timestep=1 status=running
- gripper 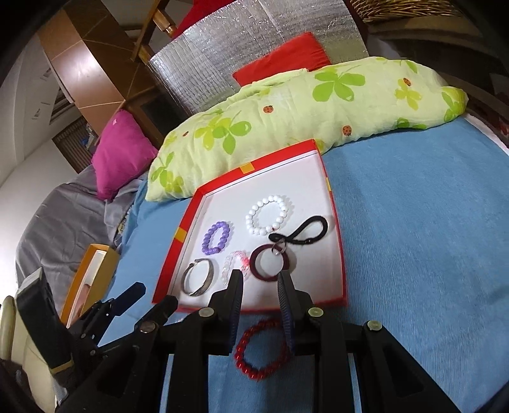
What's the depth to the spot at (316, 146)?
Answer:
28.3 centimetres.
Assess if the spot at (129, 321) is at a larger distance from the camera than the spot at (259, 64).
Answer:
Nope.
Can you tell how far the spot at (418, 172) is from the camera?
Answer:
19.4 centimetres.
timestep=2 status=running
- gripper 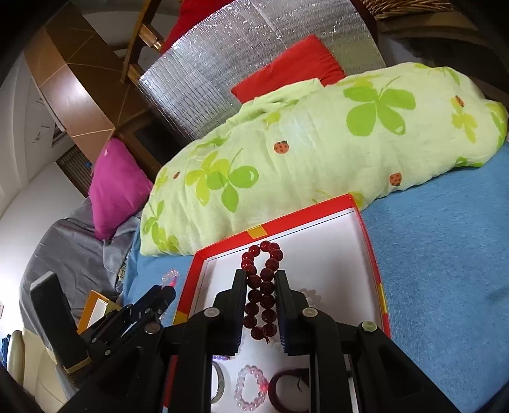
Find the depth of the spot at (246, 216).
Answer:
28.6 centimetres.
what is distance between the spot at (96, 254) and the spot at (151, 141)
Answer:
58.1 centimetres.
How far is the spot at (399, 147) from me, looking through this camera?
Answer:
16.0 centimetres.
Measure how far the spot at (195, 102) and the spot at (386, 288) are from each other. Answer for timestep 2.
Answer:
93.7 centimetres.
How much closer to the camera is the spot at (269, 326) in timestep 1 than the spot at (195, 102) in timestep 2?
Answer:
55.2 centimetres.
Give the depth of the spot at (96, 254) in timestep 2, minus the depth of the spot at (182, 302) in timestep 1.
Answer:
35.0 centimetres.
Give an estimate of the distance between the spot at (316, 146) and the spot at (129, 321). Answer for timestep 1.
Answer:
47.0 centimetres.
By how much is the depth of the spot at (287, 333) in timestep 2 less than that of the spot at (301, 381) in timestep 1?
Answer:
6.0 centimetres.
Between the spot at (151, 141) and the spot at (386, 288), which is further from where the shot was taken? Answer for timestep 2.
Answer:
The spot at (151, 141).
